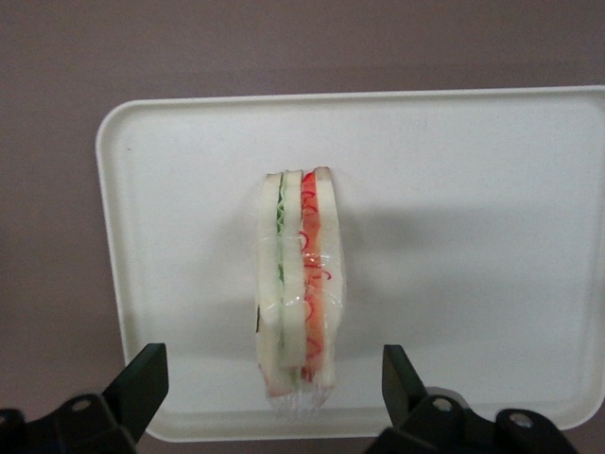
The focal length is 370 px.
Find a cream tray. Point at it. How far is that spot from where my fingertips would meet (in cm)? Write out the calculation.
Where the fingertips would meet: at (277, 349), depth ≈ 16.3 cm
Cream tray: at (473, 237), depth ≈ 27.4 cm
Ahead = object depth - fingertip depth = 27.4 - 16.3 = 11.1 cm
Right of the fingertips ≈ 13.8 cm
Down from the fingertips ≈ -4.8 cm
Distance = √(ahead² + right² + down²) = √(11.1² + 13.8² + (-4.8)²) = 18.3 cm
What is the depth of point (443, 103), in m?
0.256
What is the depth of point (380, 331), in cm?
28.7
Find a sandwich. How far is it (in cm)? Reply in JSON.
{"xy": [298, 288], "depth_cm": 18.9}
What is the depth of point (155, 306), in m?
0.283
